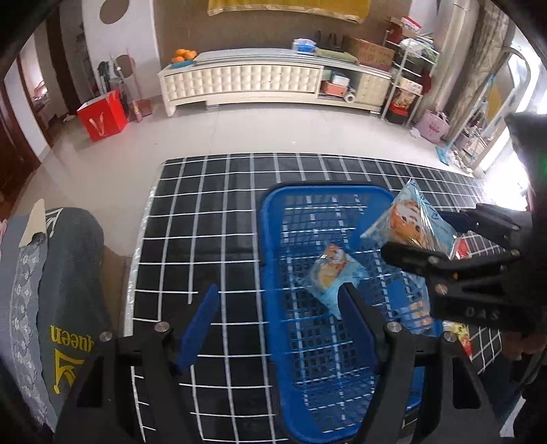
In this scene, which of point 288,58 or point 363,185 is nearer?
point 363,185

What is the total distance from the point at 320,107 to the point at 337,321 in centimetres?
159.0

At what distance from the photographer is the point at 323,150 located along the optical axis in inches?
45.06

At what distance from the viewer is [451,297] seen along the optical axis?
0.229ft

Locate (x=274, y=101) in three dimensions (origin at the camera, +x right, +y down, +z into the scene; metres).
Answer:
(-0.016, -0.932, 1.333)

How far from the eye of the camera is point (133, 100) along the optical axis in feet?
3.90

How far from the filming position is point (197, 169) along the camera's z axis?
40.3 centimetres

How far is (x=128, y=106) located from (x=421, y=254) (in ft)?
6.67

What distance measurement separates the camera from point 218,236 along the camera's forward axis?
1.080ft

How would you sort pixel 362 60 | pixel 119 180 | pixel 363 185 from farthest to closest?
pixel 362 60 > pixel 119 180 > pixel 363 185

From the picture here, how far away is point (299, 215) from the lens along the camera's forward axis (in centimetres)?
34.3

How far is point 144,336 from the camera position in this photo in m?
0.06

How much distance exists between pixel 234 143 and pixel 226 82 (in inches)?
20.60

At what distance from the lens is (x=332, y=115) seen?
136.6 centimetres

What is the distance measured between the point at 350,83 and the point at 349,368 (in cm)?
176.4

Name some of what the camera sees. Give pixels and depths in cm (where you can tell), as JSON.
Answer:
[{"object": "black grid-patterned mat", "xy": [205, 205], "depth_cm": 35.8}, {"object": "dark cloth", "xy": [68, 307]}, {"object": "blue basket", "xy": [274, 239]}]

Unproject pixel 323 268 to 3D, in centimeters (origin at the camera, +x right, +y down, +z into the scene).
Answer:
(6.3, 5.3, 27.5)

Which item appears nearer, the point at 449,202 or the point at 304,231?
the point at 304,231
